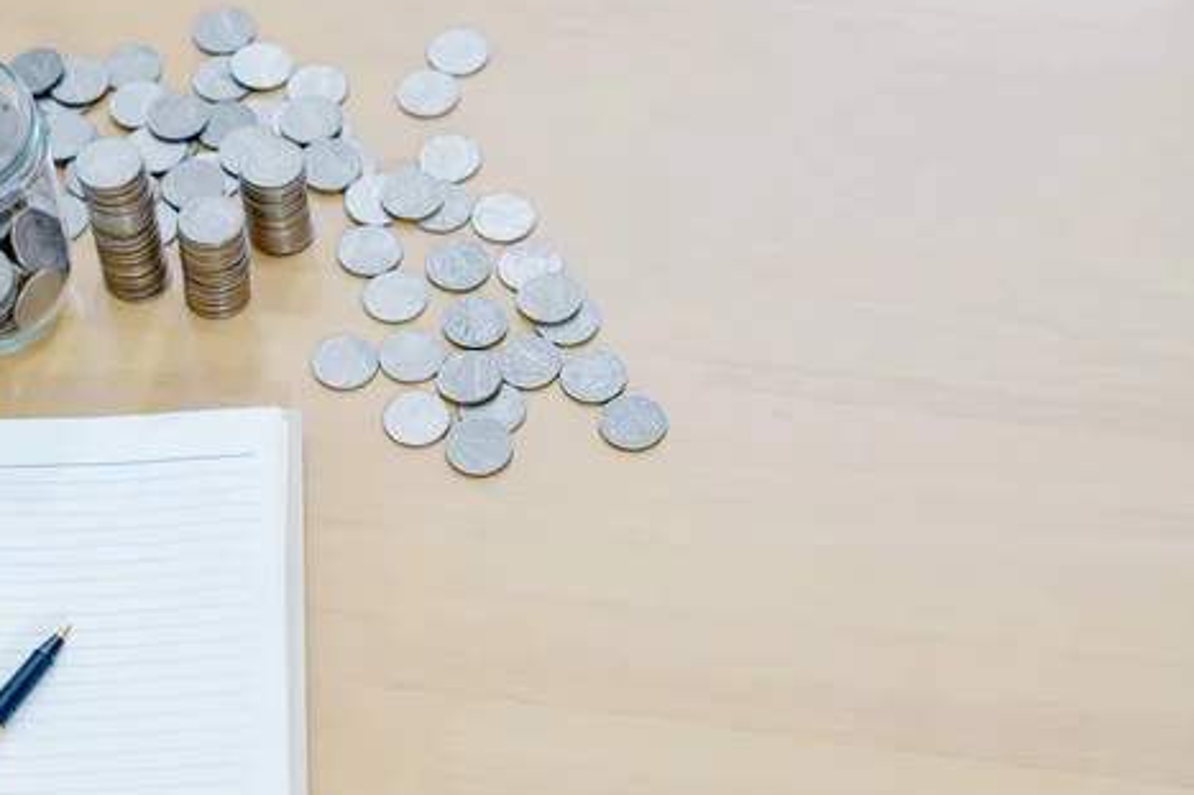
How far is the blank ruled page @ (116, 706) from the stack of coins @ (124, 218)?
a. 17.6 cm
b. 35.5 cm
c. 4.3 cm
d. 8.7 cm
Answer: a. 17.6 cm
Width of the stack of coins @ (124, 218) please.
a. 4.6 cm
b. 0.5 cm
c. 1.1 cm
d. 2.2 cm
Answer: d. 2.2 cm
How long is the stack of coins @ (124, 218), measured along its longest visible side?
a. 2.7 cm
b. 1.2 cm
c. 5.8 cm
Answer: c. 5.8 cm
